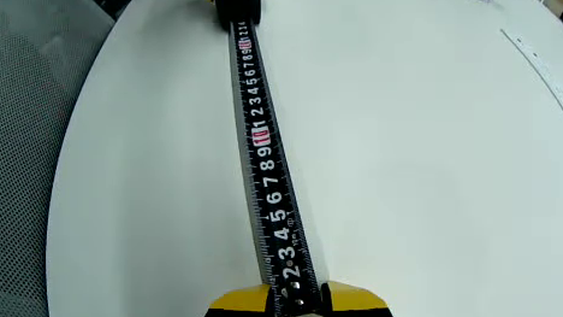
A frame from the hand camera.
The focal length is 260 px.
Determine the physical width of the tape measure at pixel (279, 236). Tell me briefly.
Around 0.026 m, I'd say.
